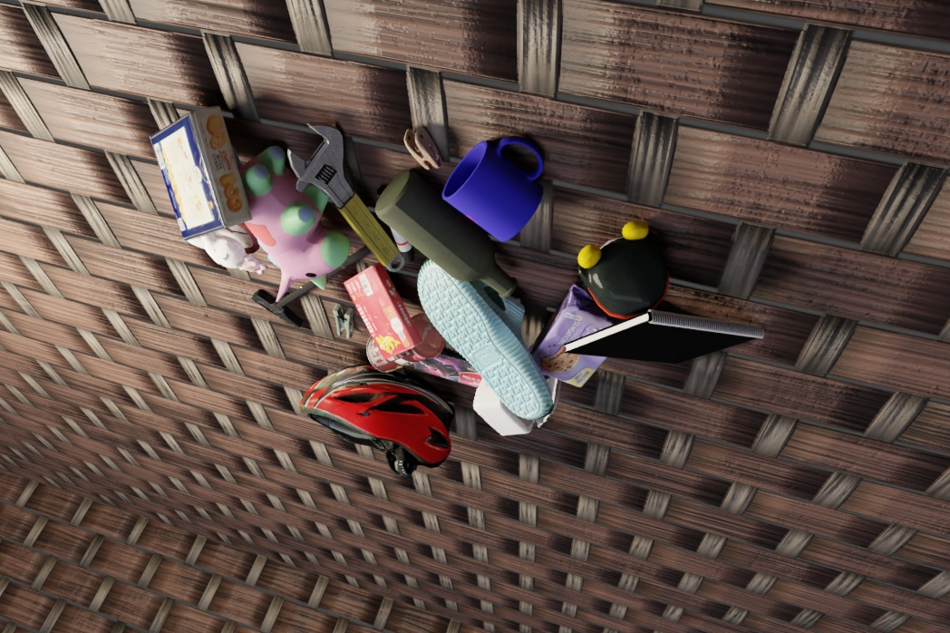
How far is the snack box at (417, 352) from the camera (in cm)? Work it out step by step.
Opposite edges: (370, 364), (436, 329)
True size ≈ 11.7 cm
Size in the image = √((436 − 370)² + (364 − 329)²) = 75 px
Focal length ≈ 830 px
Distance = focal length × true size / size in the image = 830 × 11.7 / 75 = 129.5 cm
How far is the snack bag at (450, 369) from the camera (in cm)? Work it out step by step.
Opposite edges: (414, 363), (480, 382)
True size ≈ 11.3 cm
Size in the image = √((480 − 414)² + (382 − 363)²) = 69 px
Distance = focal length × true size / size in the image = 830 × 11.3 / 69 = 135.9 cm
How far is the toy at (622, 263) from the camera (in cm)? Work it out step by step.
Opposite edges: (589, 244), (631, 317)
True size ≈ 10.0 cm
Size in the image = √((631 − 589)² + (317 − 244)²) = 84 px
Distance = focal length × true size / size in the image = 830 × 10.0 / 84 = 98.8 cm
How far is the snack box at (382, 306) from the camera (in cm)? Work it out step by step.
Opposite edges: (361, 270), (404, 352)
True size ≈ 13.7 cm
Size in the image = √((404 − 361)² + (352 − 270)²) = 93 px
Distance = focal length × true size / size in the image = 830 × 13.7 / 93 = 122.3 cm
